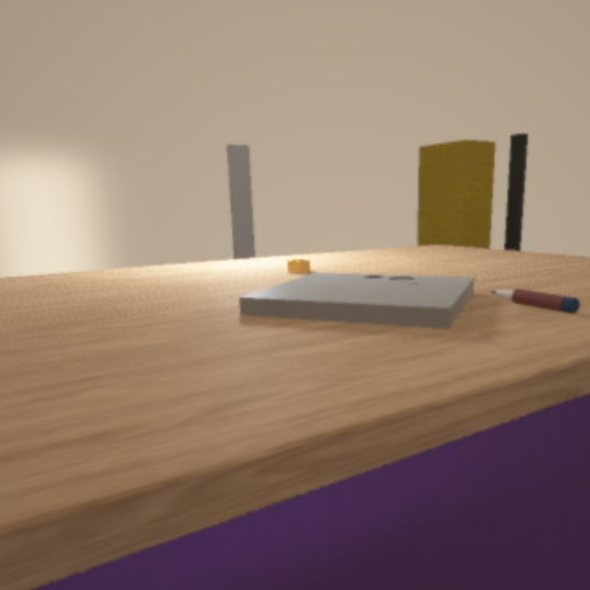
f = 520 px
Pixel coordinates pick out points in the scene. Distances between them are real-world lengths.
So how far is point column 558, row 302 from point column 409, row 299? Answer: 15.7 cm.
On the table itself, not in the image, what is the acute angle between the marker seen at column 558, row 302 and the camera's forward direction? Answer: 27°.
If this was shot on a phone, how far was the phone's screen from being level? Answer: 80°.
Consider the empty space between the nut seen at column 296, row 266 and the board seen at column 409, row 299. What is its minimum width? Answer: 14.8 cm.
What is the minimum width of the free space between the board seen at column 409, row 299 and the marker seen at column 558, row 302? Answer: 2.3 cm.
